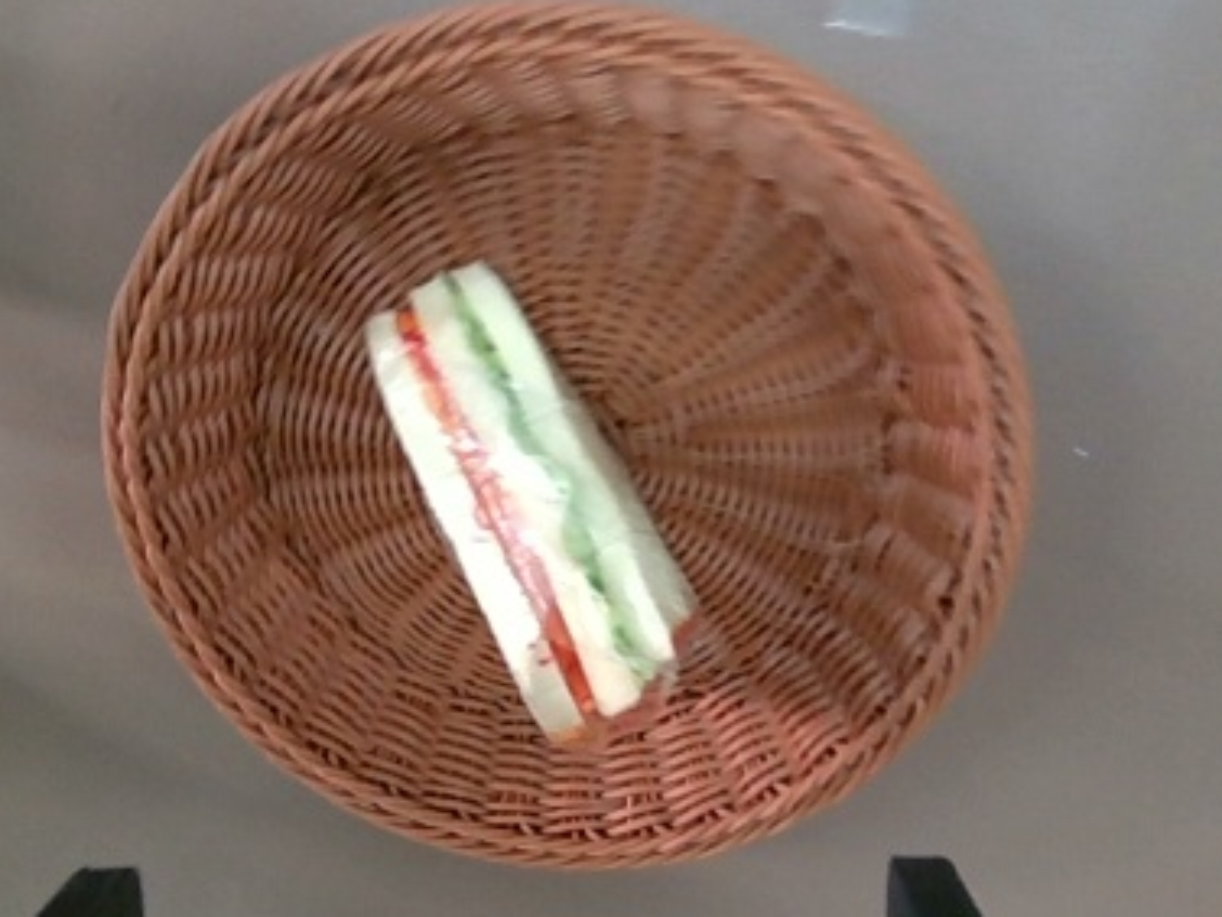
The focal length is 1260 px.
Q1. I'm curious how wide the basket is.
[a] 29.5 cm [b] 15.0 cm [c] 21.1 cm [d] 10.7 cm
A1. a

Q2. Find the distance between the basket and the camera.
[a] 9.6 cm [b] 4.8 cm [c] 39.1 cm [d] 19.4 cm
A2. c

